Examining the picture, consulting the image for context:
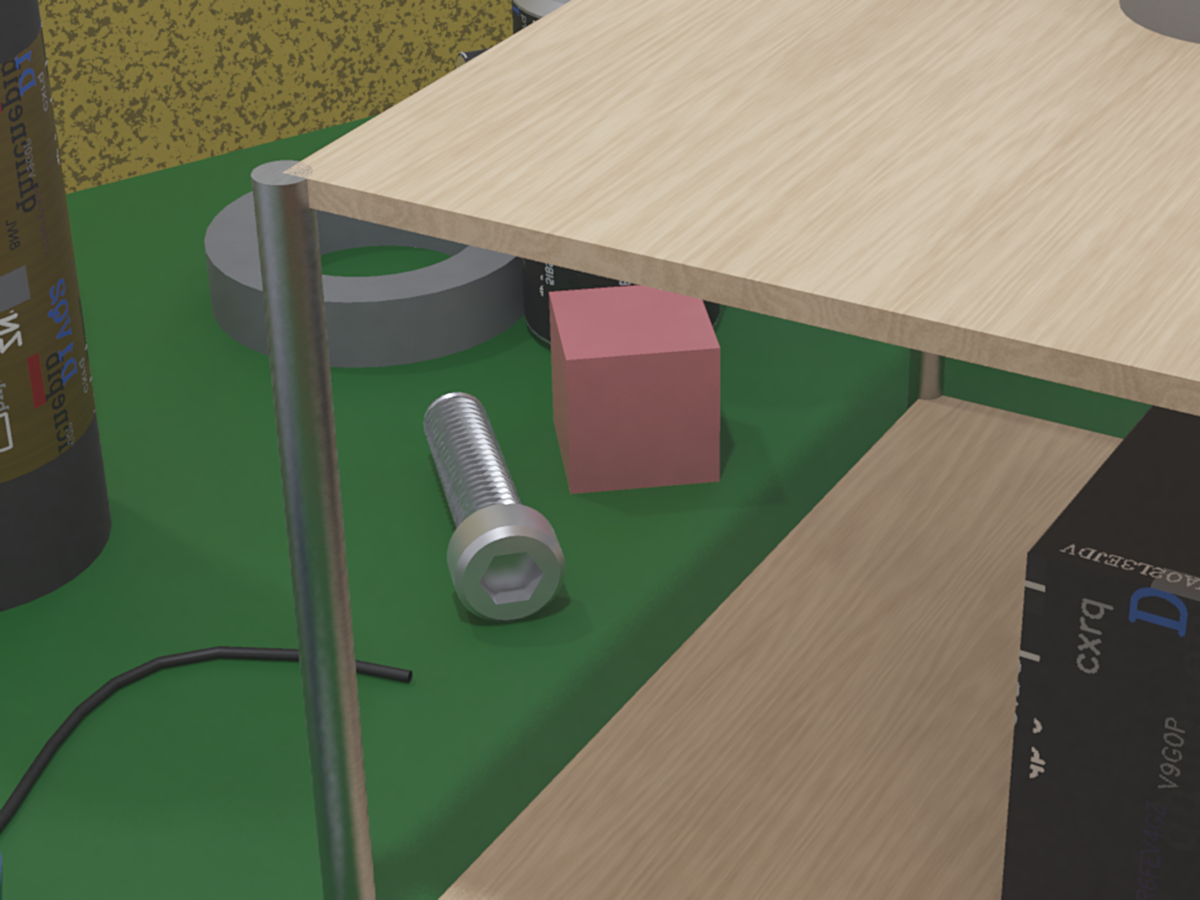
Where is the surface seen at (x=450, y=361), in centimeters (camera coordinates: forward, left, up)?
(81.7, 4.9, 2.9)

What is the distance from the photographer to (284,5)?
4.290 feet

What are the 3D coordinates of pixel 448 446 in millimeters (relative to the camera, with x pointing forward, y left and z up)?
(723, 44, 1)

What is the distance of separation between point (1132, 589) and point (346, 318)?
361 millimetres

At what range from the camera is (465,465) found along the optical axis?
71.0cm

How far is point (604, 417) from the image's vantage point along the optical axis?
0.73 meters

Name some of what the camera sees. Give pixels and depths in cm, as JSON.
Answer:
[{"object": "cube", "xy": [634, 388], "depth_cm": 72.7}]

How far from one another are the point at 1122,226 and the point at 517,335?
426 mm

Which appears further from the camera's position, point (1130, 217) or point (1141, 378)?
point (1130, 217)

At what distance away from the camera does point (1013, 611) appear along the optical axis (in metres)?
0.67

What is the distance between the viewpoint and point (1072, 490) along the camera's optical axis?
2.381 feet

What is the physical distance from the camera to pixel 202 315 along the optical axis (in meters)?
0.85

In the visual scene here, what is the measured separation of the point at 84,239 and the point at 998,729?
43.1cm

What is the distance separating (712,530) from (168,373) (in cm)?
20.4

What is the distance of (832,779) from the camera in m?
0.61

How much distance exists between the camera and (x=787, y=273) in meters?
0.41

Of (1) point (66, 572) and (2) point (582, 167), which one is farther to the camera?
(1) point (66, 572)
